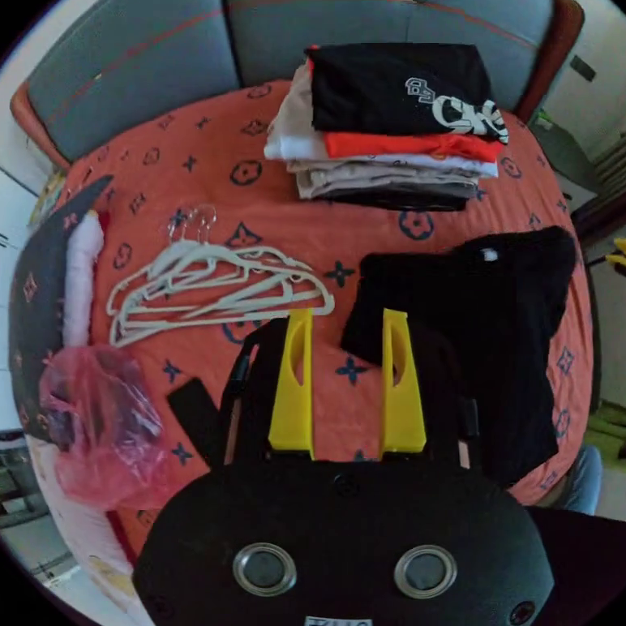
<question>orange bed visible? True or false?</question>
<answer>true</answer>
